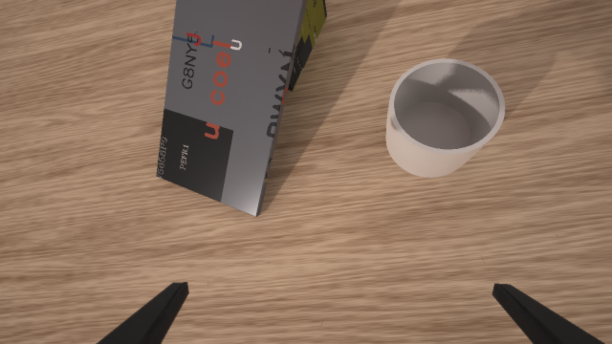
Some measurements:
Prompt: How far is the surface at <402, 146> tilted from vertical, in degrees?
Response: 1 deg

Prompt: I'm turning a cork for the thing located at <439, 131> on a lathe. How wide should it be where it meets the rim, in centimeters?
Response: 5.2 centimetres

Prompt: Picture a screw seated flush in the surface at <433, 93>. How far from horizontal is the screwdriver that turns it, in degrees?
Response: 2 deg

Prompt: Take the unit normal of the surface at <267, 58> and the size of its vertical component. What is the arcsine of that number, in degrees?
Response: 61 deg

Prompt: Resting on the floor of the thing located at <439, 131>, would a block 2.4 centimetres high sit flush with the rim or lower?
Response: yes

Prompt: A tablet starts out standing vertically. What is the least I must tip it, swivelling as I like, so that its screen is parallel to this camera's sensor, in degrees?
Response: 69 deg

